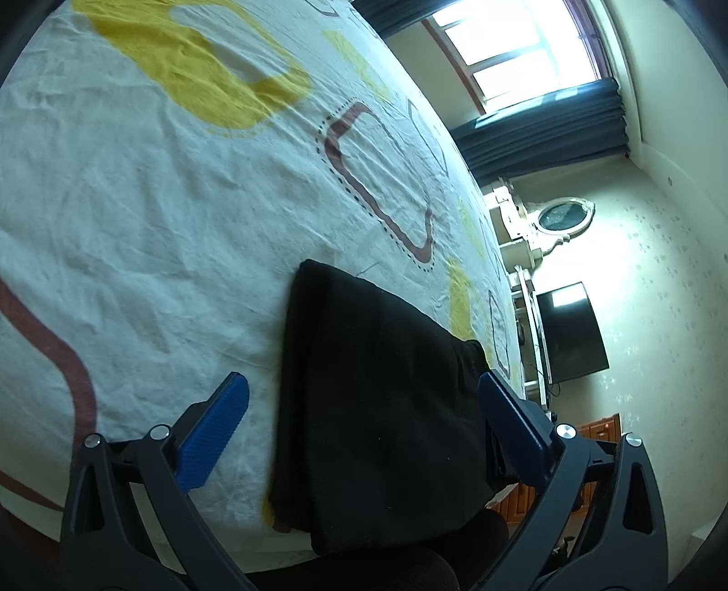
- Give the range difference of the pants near (x=373, y=409) relative to point (x=274, y=497). Answer in metres. Round it.
- about 0.05 meters
- Out of point (x=570, y=182) and point (x=361, y=427), which is closer in?
- point (x=361, y=427)
- Please tell me the depth of point (x=517, y=164) as seen from the camera. Answer in metres. Round it.
- about 2.54 meters
- Of point (x=527, y=286) and point (x=377, y=385), which one is farther from the camera?
- point (x=527, y=286)
- Tell me how far into the scene point (x=463, y=100) sits, measured from the camera. Answer in metres. Round it.
- about 2.18 meters
- distance point (x=570, y=182) and the pants near (x=373, y=409)
Answer in metres. Round it.
- about 3.65 meters
- Estimate the distance that separates point (x=361, y=427) and point (x=463, y=100). Answer in metres. Round it.
- about 3.05 meters
